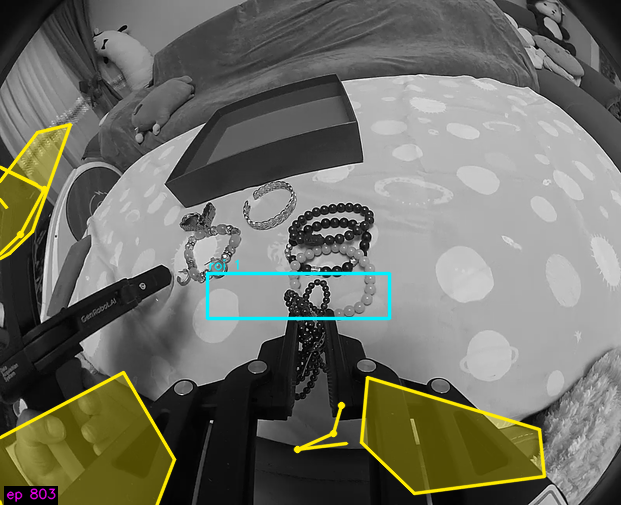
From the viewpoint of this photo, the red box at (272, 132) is 34.0 cm away.
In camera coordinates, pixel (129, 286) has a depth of 12.1 cm.
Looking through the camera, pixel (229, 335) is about 17.6 cm away.
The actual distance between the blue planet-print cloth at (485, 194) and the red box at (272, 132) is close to 31.3 cm.
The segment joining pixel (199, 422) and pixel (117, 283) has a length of 10.4 cm.
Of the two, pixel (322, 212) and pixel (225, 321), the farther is pixel (322, 212).
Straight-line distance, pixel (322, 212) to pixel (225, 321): 12.7 cm.
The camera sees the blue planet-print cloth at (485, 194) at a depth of 17.8 cm.
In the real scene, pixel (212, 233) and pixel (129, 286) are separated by 13.2 cm, point to point.
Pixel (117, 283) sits 10.9 cm from the camera.
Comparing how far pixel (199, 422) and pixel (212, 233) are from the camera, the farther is pixel (212, 233).
